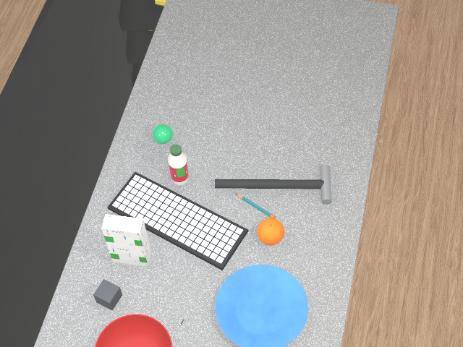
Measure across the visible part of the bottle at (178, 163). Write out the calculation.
True span ≈ 4.5 cm
Endpoints: (169, 165), (186, 163)
Span in the image = sqrt((186 - 169)^2 + (165 - 163)^2) = 17 px
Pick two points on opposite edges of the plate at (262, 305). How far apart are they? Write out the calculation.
True span ≈ 22.5 cm
Endpoints: (215, 305), (307, 305)
Span in the image = 307 - 215 = 92 px
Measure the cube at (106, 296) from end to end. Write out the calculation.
True span ≈ 5.9 cm
Endpoints: (102, 305), (113, 284)
Span in the image = sqrt((113 - 102)^2 + (305 - 284)^2) = 24 px
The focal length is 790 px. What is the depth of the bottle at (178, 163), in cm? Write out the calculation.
Depth = focal length * true span / span in the image = 790 * 4.5 / 17 = 209.1 cm
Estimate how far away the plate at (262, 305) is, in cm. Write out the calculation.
Depth = focal length * true span / span in the image = 790 * 22.5 / 92 = 193.2 cm
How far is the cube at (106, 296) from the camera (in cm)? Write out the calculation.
Depth = focal length * true span / span in the image = 790 * 5.9 / 24 = 194.2 cm
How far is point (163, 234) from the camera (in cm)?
205.5
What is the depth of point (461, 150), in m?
3.21
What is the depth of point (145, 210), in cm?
209.1
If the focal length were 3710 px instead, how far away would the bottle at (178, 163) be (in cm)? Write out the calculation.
Depth = focal length * true span / span in the image = 3710 * 4.5 / 17 = 982.1 cm
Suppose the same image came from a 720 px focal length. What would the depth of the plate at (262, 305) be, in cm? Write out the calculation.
Depth = focal length * true span / span in the image = 720 * 22.5 / 92 = 176.1 cm
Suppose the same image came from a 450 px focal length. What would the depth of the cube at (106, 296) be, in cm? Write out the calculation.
Depth = focal length * true span / span in the image = 450 * 5.9 / 24 = 110.6 cm
